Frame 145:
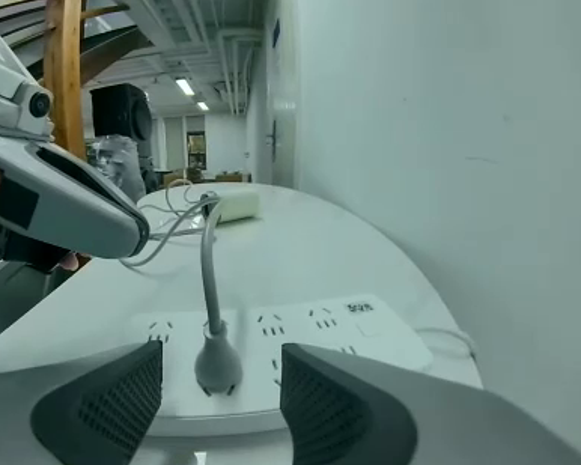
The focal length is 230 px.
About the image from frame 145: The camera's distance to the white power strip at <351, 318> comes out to one hundred eighty-four millimetres.
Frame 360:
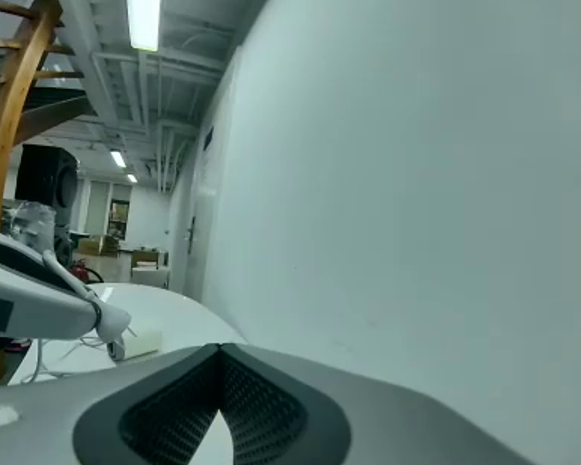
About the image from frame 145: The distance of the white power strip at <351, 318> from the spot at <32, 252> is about two hundred thirty-four millimetres.
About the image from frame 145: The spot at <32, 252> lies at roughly eighty millimetres from the camera.
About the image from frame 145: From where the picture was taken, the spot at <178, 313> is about one hundred sixty-three millimetres away.
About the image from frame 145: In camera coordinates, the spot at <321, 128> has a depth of seven hundred sixty-two millimetres.
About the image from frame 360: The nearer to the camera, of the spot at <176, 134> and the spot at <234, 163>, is the spot at <234, 163>.
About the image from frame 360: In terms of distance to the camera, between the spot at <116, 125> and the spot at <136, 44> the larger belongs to the spot at <116, 125>.
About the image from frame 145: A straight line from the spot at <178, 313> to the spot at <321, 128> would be seven hundred fifty-seven millimetres long.
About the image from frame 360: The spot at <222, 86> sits one thousand three hundred forty-two millimetres from the camera.
